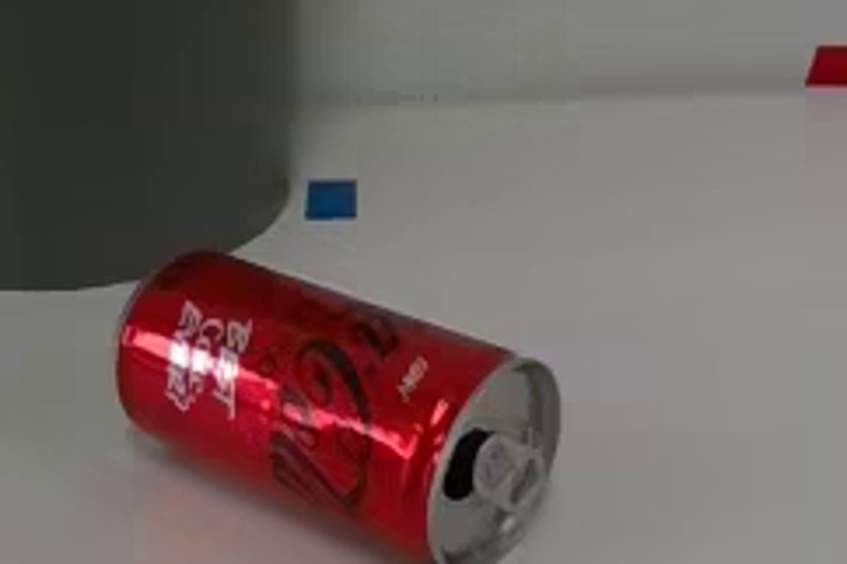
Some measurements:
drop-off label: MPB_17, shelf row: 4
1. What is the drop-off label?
MPB_17
2. Set the gripper width for the red can at pixel x=334, y=408: how wide is it? (in centimetres) Answer in JSON.
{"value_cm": 5.1}
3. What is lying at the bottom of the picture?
a red soda can
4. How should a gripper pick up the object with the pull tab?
Grip it gently around the middle of its sides so the thin metal doesn't crush, and keep the opening tilted up in case any liquid is left.
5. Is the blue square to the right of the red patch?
no, it's to the left
